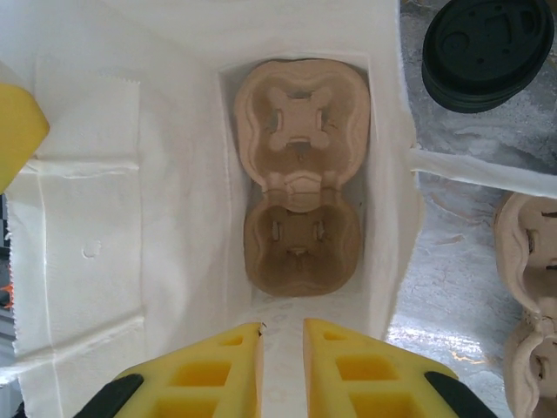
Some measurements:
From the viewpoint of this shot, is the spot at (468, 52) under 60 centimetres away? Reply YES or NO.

YES

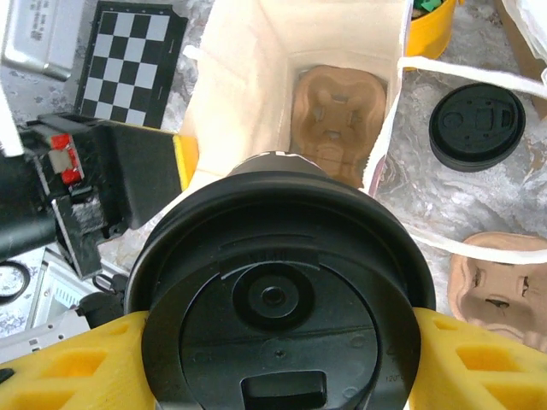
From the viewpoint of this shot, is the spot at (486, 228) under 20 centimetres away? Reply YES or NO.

NO

